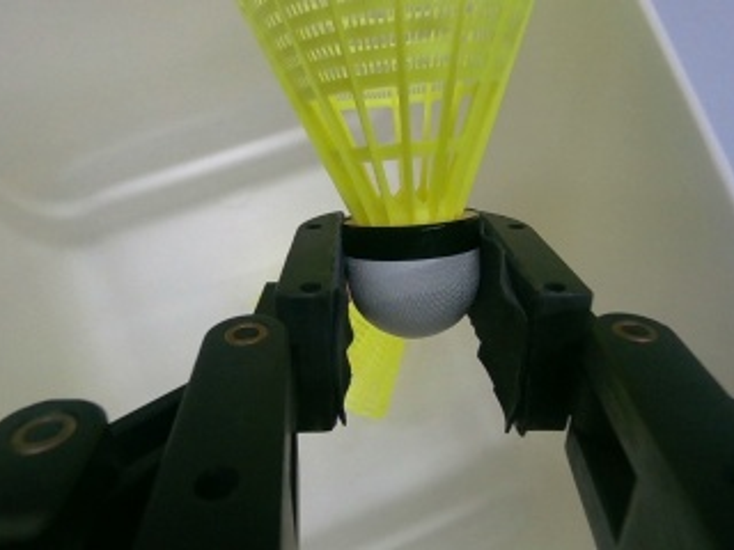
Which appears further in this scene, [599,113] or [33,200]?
[599,113]

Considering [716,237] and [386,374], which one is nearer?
[386,374]

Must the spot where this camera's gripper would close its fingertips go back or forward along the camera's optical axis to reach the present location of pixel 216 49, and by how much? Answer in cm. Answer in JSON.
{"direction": "forward", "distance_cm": 8.9}

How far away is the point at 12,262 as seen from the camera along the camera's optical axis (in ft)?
0.69

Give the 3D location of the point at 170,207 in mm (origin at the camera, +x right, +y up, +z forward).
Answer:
(-87, 30, 223)

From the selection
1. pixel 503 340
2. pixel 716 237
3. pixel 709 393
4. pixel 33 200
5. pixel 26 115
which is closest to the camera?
pixel 709 393

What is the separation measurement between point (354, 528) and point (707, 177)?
24.8 centimetres

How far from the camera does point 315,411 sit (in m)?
0.08

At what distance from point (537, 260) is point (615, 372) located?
1.10 inches

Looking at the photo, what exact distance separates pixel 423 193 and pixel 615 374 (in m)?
0.05

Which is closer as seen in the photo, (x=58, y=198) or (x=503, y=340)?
(x=503, y=340)

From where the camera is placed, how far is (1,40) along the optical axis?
155 millimetres

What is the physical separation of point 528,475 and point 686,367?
0.17 m

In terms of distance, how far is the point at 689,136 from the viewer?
0.847 feet

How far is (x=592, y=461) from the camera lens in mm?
75

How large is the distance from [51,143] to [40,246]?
4.4 centimetres

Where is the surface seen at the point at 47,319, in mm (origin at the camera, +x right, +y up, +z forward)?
(-136, -19, 212)

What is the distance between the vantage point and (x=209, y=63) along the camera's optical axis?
20.2 cm

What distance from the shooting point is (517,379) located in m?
0.08

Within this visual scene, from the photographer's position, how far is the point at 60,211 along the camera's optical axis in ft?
0.71

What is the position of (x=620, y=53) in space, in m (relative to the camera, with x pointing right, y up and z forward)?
(0.135, 0.118, 0.260)

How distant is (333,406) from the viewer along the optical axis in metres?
0.08

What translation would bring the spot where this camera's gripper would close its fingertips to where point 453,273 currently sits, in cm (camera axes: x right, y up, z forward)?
(1.1, -0.4, -0.7)

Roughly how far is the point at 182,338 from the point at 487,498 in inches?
5.97

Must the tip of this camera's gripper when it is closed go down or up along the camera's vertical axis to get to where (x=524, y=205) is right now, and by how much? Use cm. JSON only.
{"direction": "up", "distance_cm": 3.0}

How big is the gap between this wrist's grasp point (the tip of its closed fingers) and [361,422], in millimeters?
131

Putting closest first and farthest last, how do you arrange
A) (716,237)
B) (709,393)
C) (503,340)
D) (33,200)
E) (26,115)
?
(709,393), (503,340), (26,115), (33,200), (716,237)
